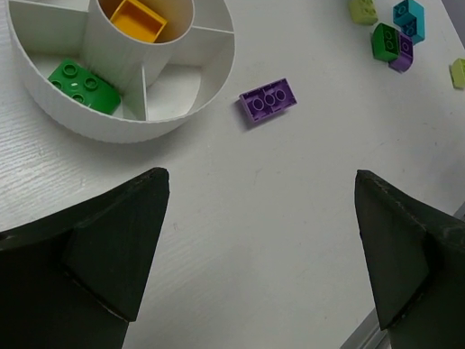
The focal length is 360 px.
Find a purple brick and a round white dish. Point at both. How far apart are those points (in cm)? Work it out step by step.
Purple brick: at (268, 102), depth ≈ 38.5 cm
Round white dish: at (127, 129), depth ≈ 23.7 cm
Gap across the image ≈ 9.9 cm
Depth gap = 38.5 - 23.7 = 14.8 cm
Total distance = √(gap across the image² + depth gap²) = √(9.9² + 14.8²) = 17.8 cm
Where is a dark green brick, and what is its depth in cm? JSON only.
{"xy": [83, 87], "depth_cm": 25.7}
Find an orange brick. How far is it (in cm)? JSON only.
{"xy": [139, 17], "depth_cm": 25.8}
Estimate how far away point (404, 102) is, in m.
0.539
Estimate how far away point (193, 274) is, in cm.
31.3
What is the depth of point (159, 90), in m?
0.319
